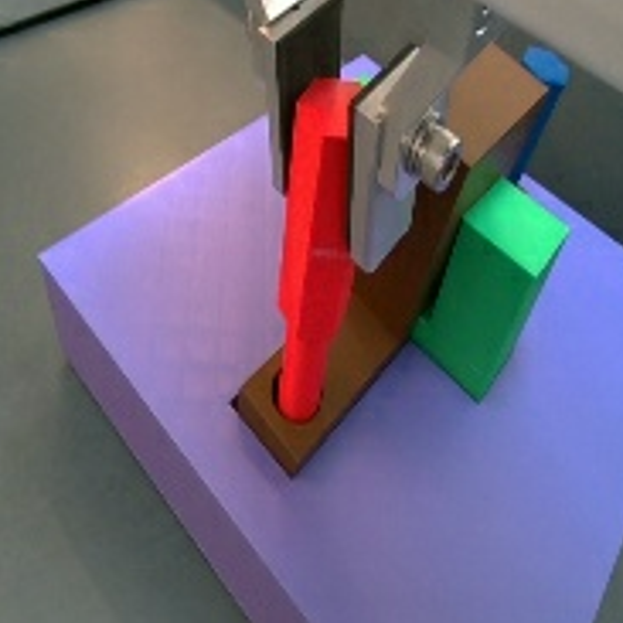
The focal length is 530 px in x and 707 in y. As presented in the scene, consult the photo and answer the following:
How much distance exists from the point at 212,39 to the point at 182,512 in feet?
1.07

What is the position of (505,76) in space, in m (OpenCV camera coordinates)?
(0.072, -0.065, 0.196)

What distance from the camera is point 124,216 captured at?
0.809 feet

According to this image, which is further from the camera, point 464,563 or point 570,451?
point 570,451

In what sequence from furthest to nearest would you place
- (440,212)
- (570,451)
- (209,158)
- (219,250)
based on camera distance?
(209,158)
(219,250)
(570,451)
(440,212)

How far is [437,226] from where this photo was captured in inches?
7.16

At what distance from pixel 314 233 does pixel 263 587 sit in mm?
99

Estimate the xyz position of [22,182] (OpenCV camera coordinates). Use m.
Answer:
(-0.180, -0.060, 0.327)

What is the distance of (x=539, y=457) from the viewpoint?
0.21 m

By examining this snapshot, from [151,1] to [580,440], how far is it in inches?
16.86

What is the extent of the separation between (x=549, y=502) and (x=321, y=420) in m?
0.09

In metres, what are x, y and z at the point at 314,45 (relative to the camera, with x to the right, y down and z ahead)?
(0.001, -0.049, 0.131)

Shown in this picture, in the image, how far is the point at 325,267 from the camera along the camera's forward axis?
0.15 metres

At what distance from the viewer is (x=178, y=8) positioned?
1.516 ft

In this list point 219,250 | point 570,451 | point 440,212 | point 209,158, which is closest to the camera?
point 440,212

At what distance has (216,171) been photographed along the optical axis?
0.27 meters

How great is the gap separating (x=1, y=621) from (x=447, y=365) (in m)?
0.19

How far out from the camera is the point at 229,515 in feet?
0.59

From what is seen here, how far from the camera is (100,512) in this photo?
0.23 meters

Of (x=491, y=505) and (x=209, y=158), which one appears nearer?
(x=491, y=505)

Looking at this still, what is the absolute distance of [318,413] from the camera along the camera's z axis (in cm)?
19.4

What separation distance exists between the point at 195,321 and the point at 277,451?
0.192 ft
